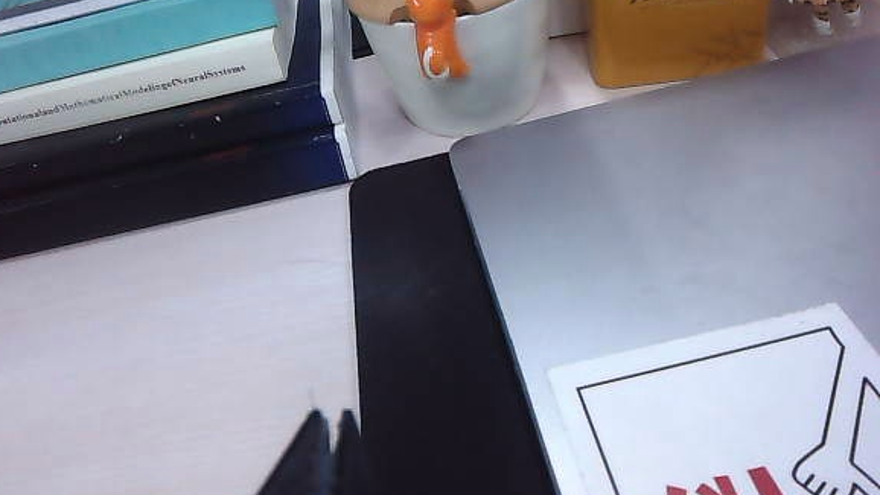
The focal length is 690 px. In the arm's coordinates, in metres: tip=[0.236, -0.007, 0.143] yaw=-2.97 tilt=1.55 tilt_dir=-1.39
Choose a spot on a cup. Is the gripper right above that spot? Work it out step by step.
Cup: pixel (454, 38)
Spot straight below the gripper: below the image
Gap right in the image ~ 0.017 m
Gap up in the image ~ 0.228 m
Image right, in the arm's axes = (cos(yaw), sin(yaw)) = (cos(-2.97), sin(-2.97)) = (-0.985, -0.171)
Image up, in the arm's axes = (-sin(yaw), cos(yaw)) = (0.171, -0.985)
Move = gap right * image right + gap up * image up = 0.017 * (-0.985, -0.171) + 0.228 * (0.171, -0.985) = (0.022, -0.227) m
New position = tip + move = (0.236, -0.007) + (0.022, -0.227) = (0.258, -0.234) m
Distance to move = sqrt(0.022**2 + (-0.227)**2) = 0.228 m
Lined up (within 0.02 m)? 0.228 >= 0.02, so no
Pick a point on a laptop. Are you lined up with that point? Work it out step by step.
Laptop: pixel (667, 212)
Spot straight below the gripper: below the image
Gap right in the image ~ 0.085 m
Gap up in the image ~ 0.148 m
Image right, in the arm's axes = (cos(yaw), sin(yaw)) = (cos(-2.97), sin(-2.97)) = (-0.985, -0.171)
Image up, in the arm's axes = (-sin(yaw), cos(yaw)) = (0.171, -0.985)
Move = gap right * image right + gap up * image up = 0.085 * (-0.985, -0.171) + 0.148 * (0.171, -0.985) = (-0.058, -0.160) m
New position = tip + move = (0.236, -0.007) + (-0.058, -0.160) = (0.178, -0.167) m
Distance to move = sqrt((-0.058)**2 + (-0.160)**2) = 0.170 m
Lined up (within 0.02 m)? 0.170 >= 0.02, so no
